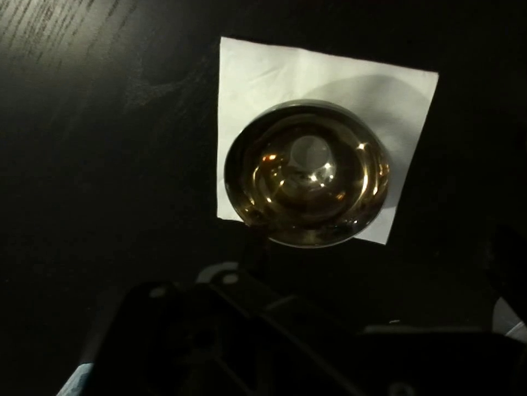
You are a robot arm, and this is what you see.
In the image, should the white napkin @ (272,75) move up or down to reach the polished metal bowl @ (306,165)?
down
Can you confirm whether the polished metal bowl @ (306,165) is narrower than 5 cm? (yes/no)
no
